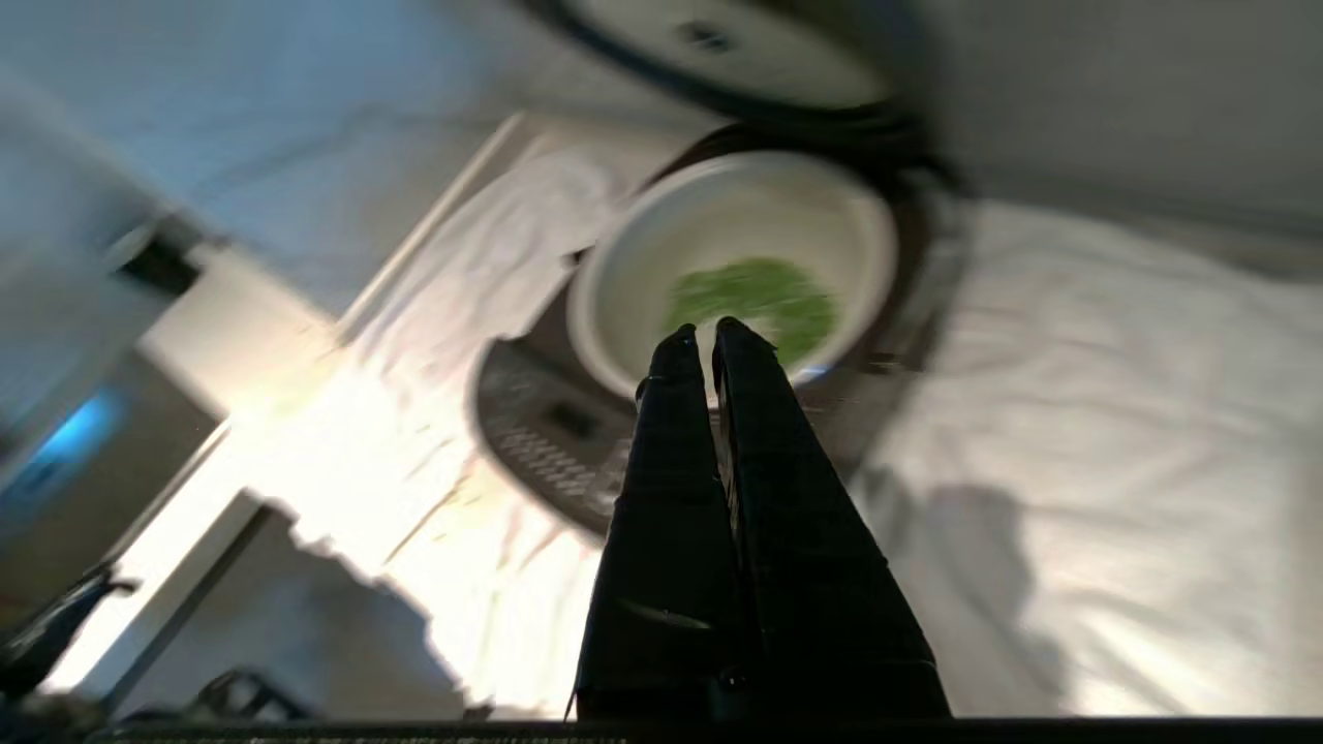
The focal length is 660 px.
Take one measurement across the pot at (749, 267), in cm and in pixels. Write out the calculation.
Physical size ≈ 24.2 cm
Endpoints: (573, 281), (898, 257)
Size in the image = √((898 − 573)² + (281 − 257)²) = 326 px
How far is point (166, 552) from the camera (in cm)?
79.5
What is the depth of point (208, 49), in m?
0.642
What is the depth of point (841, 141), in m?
0.465
